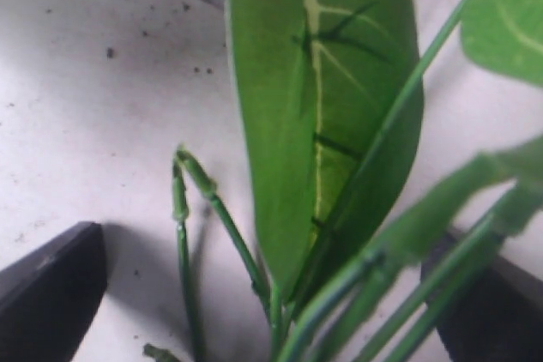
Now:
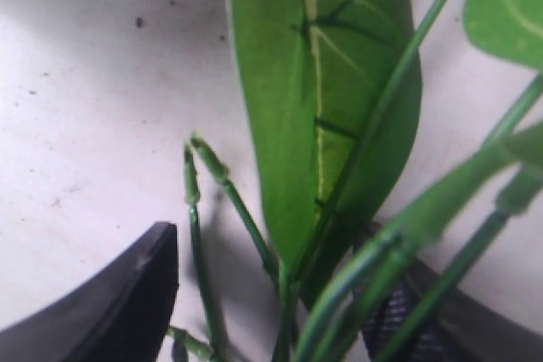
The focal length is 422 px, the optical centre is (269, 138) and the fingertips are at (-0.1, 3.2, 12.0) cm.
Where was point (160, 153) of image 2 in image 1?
[131, 186]
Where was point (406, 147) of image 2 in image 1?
[406, 168]
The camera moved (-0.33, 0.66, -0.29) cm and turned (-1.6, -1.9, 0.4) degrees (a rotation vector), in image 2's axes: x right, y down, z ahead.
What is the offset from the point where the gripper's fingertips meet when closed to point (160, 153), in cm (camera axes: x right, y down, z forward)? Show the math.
Match in image 1: (131, 186)
Lens distortion: small
With the camera's turn undone = (131, 186) rotated by (1.6, 1.9, -0.4) degrees = (147, 175)
Disparity in y = 175 − 153 = 22 px
Pixels from centre = 175 − 138 = 37 px
Depth = (focal length × move down − pixels from centre × move ahead) / disparity = (422 × 0.66 − 37 × (-0.29)) / 22 = (278.52 − (-10.73)) / 22 = 289.25 / 22 = 13.1 cm
Right of the camera = (x − centre x) × depth / focal length = (160 − 269) × 13.1 / 422 = -3.4 cm
Down from the camera = (y − centre y) × depth / focal length = (153 − 138) × 13.1 / 422 = 0.5 cm
From the fingertips = (right, down, depth) − fingertips = (-3.4, 0.5, 13.1) − (-0.1, 3.2, 12.0) = (-3.3, -2.7, 1.1) cm
Would closing now pinch that exact spot? no
